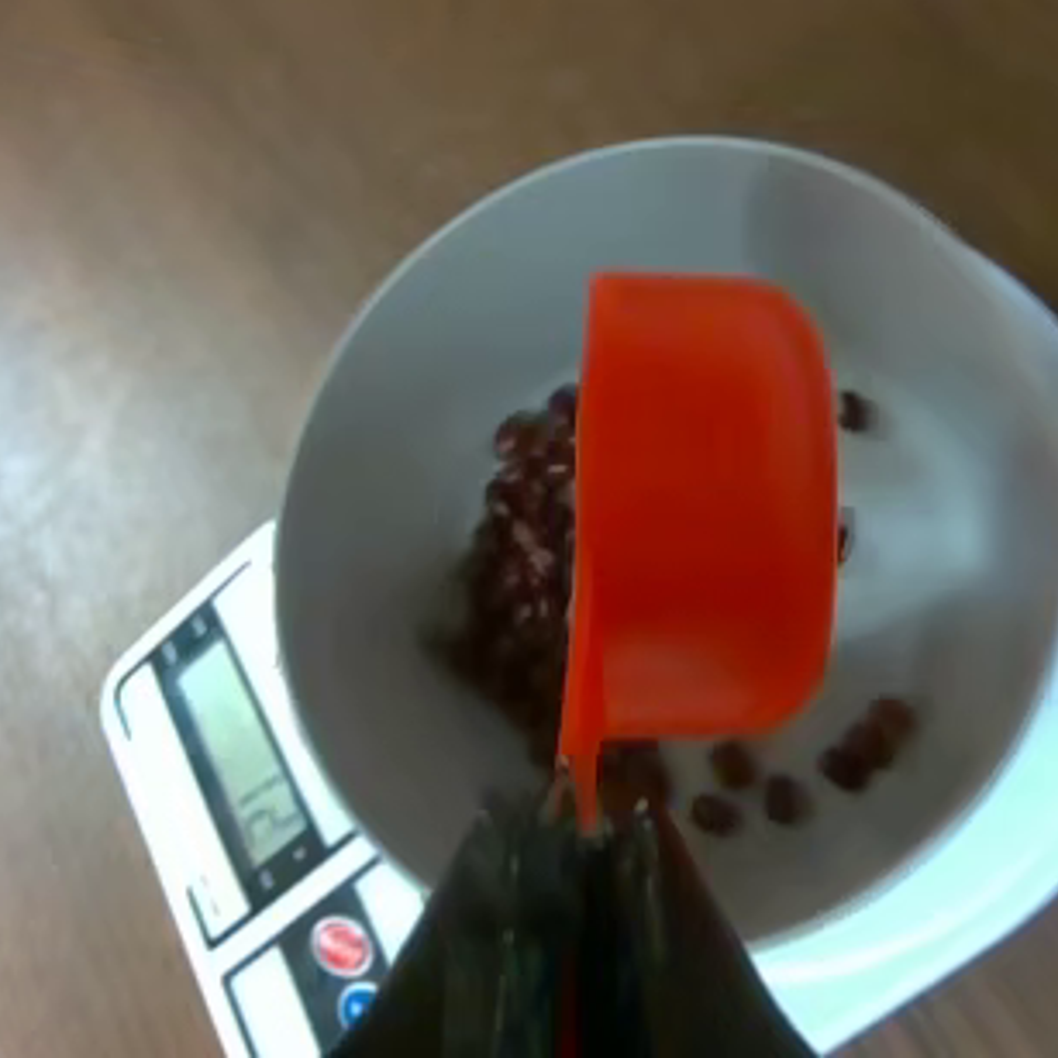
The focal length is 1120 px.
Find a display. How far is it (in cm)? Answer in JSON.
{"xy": [246, 766], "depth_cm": 25.0}
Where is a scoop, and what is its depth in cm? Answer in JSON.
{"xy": [708, 501], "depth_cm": 10.0}
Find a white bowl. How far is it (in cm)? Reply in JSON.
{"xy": [715, 208], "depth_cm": 18.3}
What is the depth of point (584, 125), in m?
0.292
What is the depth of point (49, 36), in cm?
38.2
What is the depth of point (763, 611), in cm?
10.1
